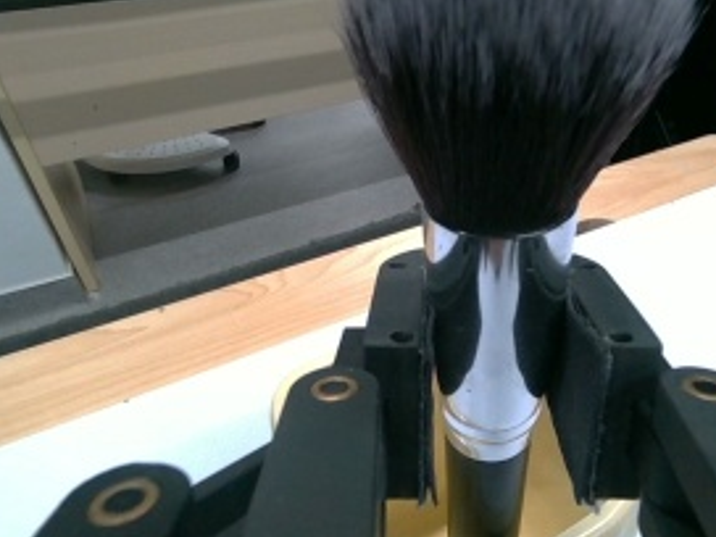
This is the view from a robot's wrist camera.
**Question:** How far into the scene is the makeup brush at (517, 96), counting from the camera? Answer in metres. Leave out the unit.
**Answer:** 0.062

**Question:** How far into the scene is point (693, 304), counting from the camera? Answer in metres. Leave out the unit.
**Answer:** 0.333

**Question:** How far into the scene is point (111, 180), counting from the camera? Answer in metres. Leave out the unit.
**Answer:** 1.885

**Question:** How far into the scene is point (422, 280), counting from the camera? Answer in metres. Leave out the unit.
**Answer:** 0.095

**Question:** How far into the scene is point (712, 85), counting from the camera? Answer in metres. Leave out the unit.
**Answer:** 1.253

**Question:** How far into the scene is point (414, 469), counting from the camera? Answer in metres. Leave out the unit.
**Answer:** 0.081

